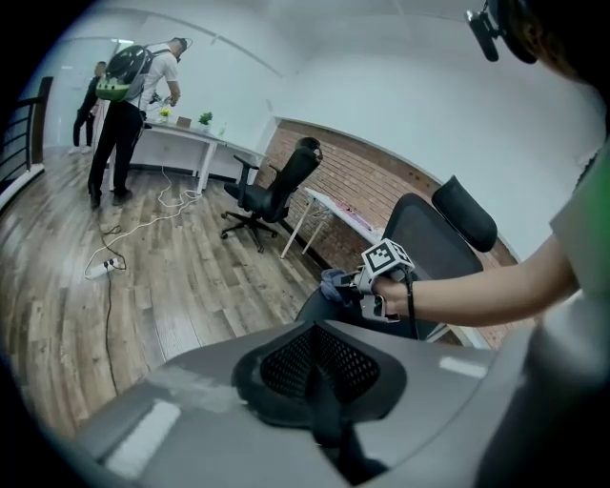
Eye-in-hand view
I want to know how far the cloth located at column 330, row 286 is from the camera.
Answer:
around 0.365 meters
I want to know how far the spot at pixel column 421, row 308 is from the camera.
Answer:
around 0.213 meters
I want to know how far the spot at pixel column 254, row 273 is from the camera.
Answer:
around 1.112 meters
I want to know how far the spot at pixel column 372, row 295 is from the camera.
Answer:
around 0.267 meters
I want to know how far the spot at pixel column 296, row 183 is from the camera.
Answer:
around 1.130 meters
I want to know how far the spot at pixel column 229, row 163 is from the camera.
Answer:
around 2.083 meters
Distance of the spot at pixel column 374, row 133 from the lens?
Answer:
around 1.052 meters
How distant is the spot at pixel column 229, row 163 from the cloth located at column 330, row 286?
Answer:
around 2.793 meters
